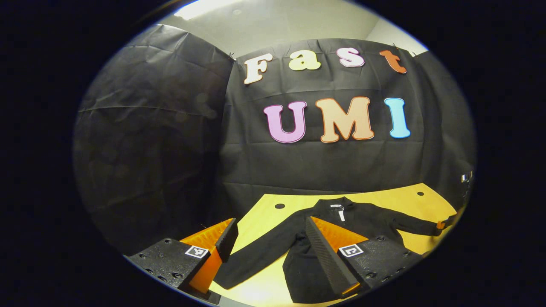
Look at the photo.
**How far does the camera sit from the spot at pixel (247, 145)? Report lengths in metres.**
Approx. 0.961 metres

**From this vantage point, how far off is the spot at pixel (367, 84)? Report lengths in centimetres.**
Approx. 58.2 centimetres

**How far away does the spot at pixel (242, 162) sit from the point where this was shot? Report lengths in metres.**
Approx. 0.969 metres

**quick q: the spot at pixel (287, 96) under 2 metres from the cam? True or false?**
True

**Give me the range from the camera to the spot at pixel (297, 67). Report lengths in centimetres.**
Approx. 75.1 centimetres

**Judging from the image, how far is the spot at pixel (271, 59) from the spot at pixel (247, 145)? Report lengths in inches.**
Approx. 32.0 inches

